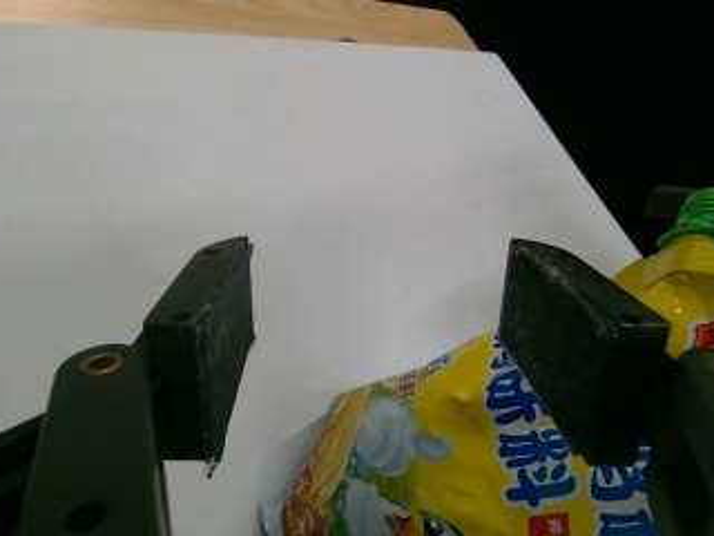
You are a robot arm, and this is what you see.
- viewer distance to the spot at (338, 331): 27.1 cm
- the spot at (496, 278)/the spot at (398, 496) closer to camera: The spot at (398, 496)
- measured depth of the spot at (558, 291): 8.7 cm
